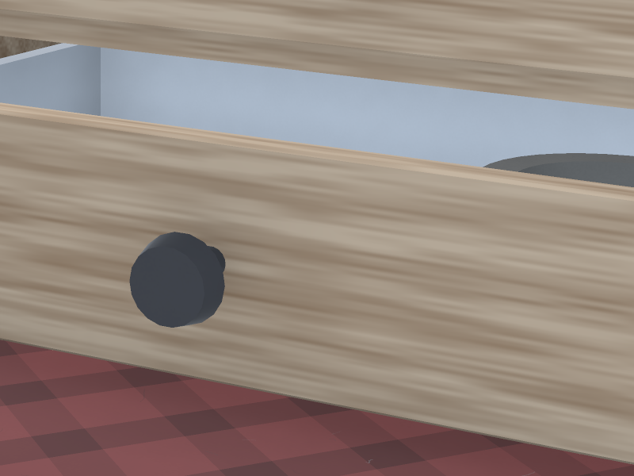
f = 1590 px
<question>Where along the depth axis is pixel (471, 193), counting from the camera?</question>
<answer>Around 17.2 in.</answer>
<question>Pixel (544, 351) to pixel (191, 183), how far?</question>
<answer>Around 4.5 in.</answer>
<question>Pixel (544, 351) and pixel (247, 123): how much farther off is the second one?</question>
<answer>Around 10.1 in.</answer>
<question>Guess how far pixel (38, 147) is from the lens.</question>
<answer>Around 19.3 in.</answer>
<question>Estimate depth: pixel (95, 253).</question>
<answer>Around 19.3 in.</answer>
